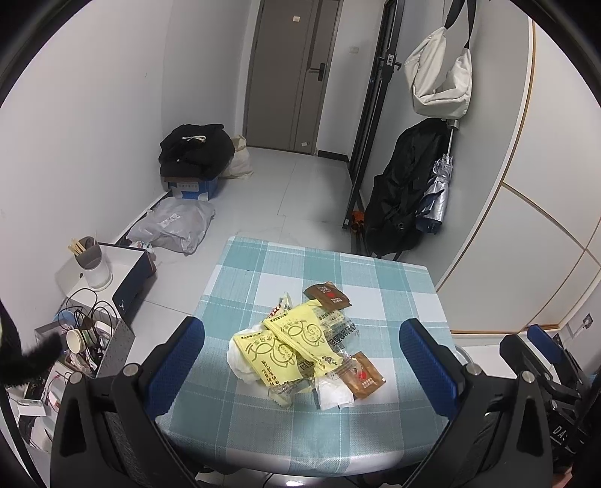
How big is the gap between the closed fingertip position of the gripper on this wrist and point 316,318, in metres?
0.180

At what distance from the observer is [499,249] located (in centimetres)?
44.6

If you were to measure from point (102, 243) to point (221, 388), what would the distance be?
0.905 m

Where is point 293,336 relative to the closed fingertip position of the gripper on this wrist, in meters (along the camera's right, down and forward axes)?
(-0.007, 0.061, 0.133)

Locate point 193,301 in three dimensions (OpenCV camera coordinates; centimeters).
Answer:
(-40.4, 17.1, 79.9)

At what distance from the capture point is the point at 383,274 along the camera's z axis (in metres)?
0.436

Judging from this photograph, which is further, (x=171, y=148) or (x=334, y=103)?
(x=334, y=103)

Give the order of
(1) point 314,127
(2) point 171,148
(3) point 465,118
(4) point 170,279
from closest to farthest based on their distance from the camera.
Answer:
(3) point 465,118 → (4) point 170,279 → (2) point 171,148 → (1) point 314,127

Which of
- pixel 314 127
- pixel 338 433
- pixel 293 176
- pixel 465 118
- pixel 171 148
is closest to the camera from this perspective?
pixel 338 433

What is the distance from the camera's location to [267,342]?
0.258 m

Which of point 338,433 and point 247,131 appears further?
point 247,131

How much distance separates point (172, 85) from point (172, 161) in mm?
503

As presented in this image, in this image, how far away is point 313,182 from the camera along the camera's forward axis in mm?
1783

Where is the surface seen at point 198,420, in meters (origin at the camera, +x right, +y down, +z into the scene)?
(-0.118, 0.192, 0.199)

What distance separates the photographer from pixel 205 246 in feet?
3.395

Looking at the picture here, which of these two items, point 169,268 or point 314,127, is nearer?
point 169,268

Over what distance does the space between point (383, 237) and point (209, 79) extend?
1728mm

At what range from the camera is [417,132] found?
1.658 ft

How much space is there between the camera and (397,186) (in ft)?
1.890

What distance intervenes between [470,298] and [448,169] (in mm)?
402

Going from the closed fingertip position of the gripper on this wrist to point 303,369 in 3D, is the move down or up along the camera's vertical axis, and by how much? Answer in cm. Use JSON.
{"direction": "down", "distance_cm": 9.6}

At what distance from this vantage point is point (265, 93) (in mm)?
1987

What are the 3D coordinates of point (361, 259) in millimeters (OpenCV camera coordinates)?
(125, 8, 459)

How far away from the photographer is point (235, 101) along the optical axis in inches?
78.01

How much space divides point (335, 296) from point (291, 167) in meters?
1.855

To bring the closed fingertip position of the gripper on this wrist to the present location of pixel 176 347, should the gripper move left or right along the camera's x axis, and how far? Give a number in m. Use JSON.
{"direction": "left", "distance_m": 0.049}

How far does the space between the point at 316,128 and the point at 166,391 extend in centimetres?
258.8
